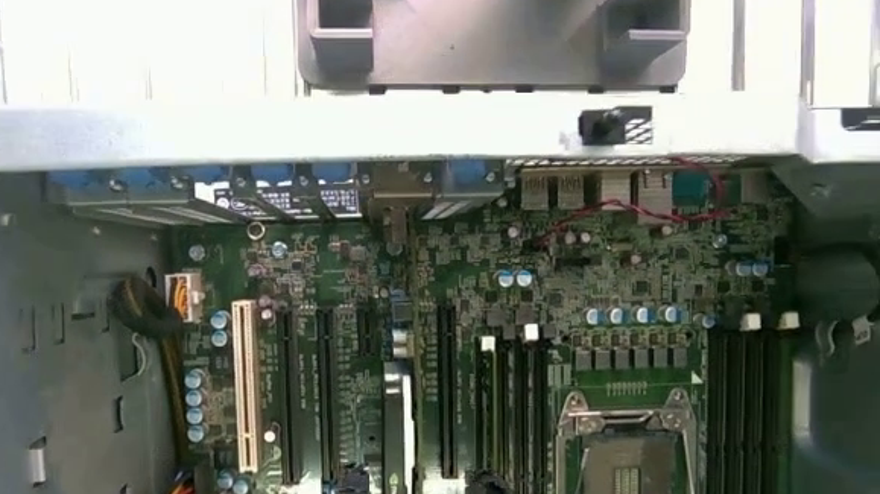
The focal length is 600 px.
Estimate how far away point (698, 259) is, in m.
0.311
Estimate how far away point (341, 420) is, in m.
0.309
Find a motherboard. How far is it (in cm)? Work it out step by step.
Position in the image: (531, 336)
Endpoints: (189, 445), (760, 382)
Size in pixels = √((760 − 189)² + (445 − 382)²) = 574 px
Real size ≈ 30.1 cm
Distance from the camera = focal length × real size ÷ size in pixels = 600 × 30.1 ÷ 574 = 31.5 cm
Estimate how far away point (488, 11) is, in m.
0.314
